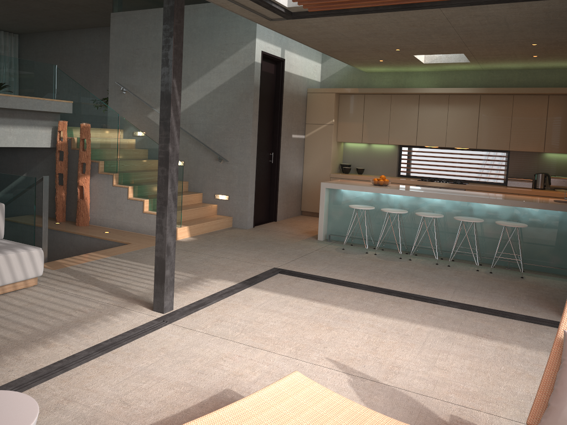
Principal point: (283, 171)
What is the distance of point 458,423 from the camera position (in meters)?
2.77

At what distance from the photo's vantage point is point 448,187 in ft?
28.2

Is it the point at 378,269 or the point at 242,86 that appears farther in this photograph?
the point at 242,86

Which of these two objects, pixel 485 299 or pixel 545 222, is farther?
pixel 545 222

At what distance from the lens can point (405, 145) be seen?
9.17 meters

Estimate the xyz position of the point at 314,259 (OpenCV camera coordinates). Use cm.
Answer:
(40, 114, 631)

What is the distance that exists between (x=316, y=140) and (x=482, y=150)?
3094 mm

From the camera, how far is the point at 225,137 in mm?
8304

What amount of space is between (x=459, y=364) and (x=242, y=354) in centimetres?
156

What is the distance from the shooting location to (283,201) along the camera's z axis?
364 inches

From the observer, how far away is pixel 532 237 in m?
6.33

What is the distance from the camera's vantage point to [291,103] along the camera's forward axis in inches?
364

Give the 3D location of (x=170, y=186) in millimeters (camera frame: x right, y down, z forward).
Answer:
(-946, 129, 4109)

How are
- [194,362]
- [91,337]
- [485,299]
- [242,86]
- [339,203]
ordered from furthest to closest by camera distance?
[242,86] > [339,203] > [485,299] > [91,337] > [194,362]

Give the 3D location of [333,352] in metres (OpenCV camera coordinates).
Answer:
(0.37, 1.34, 3.61)

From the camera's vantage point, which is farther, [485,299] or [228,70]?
[228,70]

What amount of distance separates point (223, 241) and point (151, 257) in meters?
1.35

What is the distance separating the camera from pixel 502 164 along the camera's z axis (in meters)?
8.88

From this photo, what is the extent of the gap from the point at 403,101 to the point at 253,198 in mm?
3370

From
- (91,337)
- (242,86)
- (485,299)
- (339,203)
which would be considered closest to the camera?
(91,337)

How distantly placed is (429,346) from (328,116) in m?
6.30

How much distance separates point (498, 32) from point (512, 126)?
111 inches

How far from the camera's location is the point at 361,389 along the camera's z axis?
3092mm
